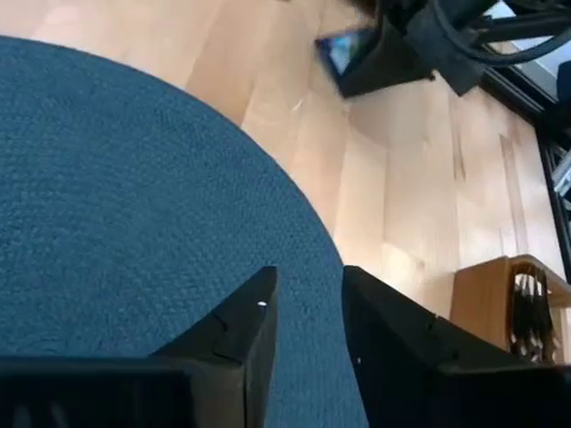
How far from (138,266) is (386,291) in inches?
6.37

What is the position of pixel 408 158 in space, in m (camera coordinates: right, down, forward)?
(0.121, -0.055, 0.385)

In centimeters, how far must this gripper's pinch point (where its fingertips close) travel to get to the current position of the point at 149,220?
14.5

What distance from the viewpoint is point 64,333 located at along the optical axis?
181 mm

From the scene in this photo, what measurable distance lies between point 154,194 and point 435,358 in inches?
8.06

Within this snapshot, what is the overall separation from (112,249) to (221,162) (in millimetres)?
96

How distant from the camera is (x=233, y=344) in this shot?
6.2cm

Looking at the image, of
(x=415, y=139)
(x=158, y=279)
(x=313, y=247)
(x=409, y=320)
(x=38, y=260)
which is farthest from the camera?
(x=415, y=139)

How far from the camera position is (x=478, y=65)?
0.264m

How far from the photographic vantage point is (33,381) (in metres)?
0.033

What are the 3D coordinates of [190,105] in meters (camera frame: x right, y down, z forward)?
(-0.068, -0.078, 0.273)

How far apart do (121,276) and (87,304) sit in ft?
0.073

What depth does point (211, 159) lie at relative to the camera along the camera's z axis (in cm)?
26.4

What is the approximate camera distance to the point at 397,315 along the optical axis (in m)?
0.076

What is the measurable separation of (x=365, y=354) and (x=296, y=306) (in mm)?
173

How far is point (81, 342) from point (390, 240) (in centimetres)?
24.0

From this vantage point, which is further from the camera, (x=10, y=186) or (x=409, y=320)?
(x=10, y=186)

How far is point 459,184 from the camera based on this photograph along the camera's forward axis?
0.415 metres

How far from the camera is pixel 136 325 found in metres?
0.199

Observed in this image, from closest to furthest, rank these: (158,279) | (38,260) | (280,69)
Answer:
(38,260) < (158,279) < (280,69)

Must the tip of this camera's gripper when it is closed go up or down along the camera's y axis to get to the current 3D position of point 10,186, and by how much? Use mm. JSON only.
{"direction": "up", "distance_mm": 35}

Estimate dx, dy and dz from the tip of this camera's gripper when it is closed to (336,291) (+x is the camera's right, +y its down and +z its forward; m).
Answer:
(0.030, 0.035, 0.167)

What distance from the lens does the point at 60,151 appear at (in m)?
0.213

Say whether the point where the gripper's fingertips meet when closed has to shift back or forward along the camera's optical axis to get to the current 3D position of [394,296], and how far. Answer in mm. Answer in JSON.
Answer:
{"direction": "back", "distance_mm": 23}

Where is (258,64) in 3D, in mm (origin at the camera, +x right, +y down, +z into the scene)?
(-23, -127, 327)

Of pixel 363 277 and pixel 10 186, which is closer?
pixel 363 277

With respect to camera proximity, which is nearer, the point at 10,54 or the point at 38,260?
the point at 38,260
